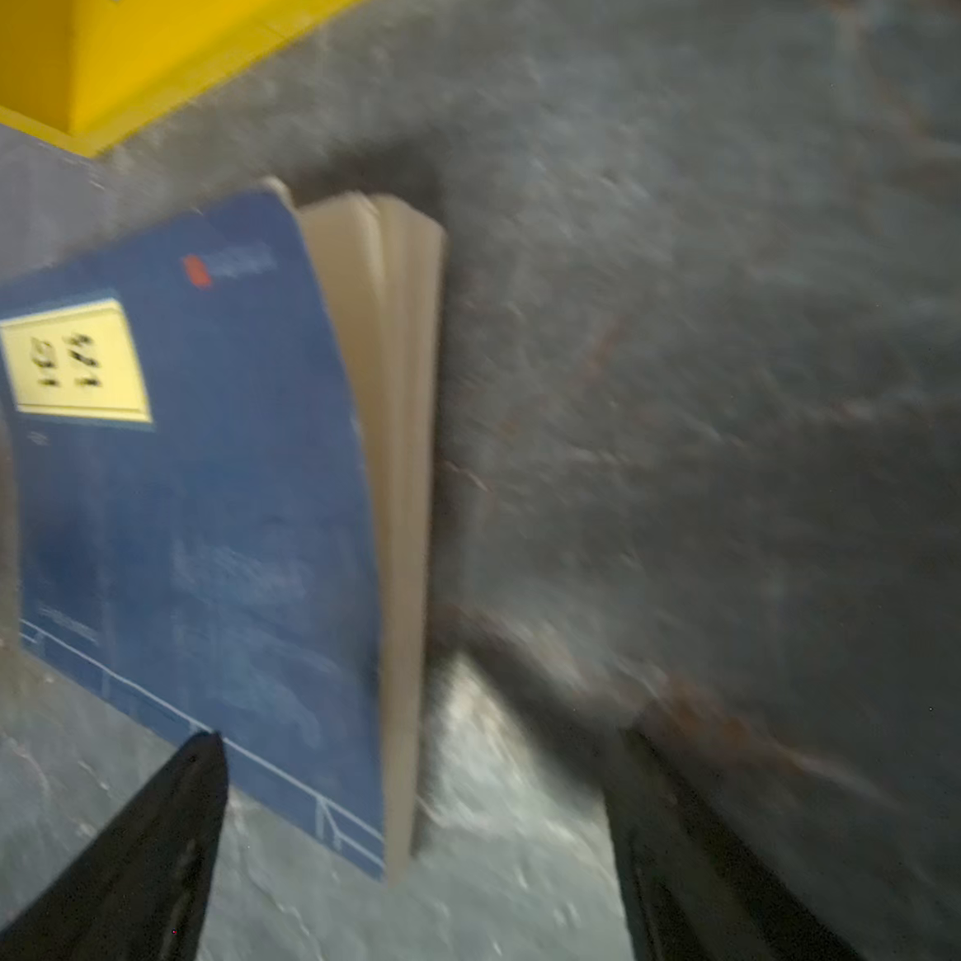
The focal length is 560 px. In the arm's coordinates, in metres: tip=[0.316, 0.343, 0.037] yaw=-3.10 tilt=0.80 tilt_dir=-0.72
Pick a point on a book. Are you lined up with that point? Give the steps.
Book: at (212, 365)
Going straight down, the gripper lands at: (476, 717)
Gap right in the picture ≈ -0.049 m
Gap up in the picture ≈ 0.069 m
Picture right, in the arm's axes = (cos(yaw), sin(yaw)) = (cos(-3.10), sin(-3.10)) = (-0.999, -0.042)
Picture up, in the arm's axes = (-sin(yaw), cos(yaw)) = (0.042, -0.999)
Move = gap right · picture right + gap up · picture up = -0.049 · (-0.999, -0.042) + 0.069 · (0.042, -0.999) = (0.052, -0.067) m
New position = tip + move = (0.316, 0.343) + (0.052, -0.067) = (0.368, 0.276) m
Length of the move = √(0.052² + (-0.067)²) = 0.085 m
Lined up (within 0.02 m)? 0.085 ≥ 0.02, so no
